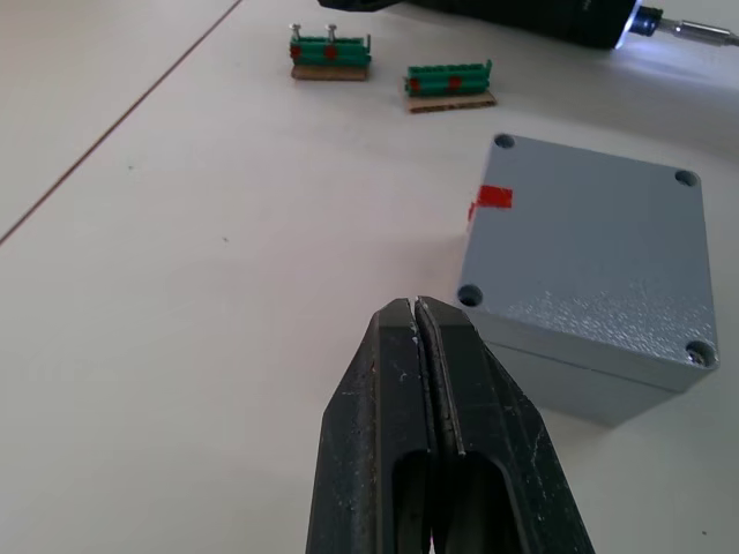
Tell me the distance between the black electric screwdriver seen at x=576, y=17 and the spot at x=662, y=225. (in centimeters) about 19.6 centimeters
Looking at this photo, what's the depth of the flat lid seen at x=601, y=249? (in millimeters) about 134 millimeters
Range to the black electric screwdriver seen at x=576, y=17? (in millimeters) about 272 millimeters
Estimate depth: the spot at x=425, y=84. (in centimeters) about 24.8 centimeters
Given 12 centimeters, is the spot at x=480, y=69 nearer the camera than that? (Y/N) N
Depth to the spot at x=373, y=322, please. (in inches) about 3.2 inches
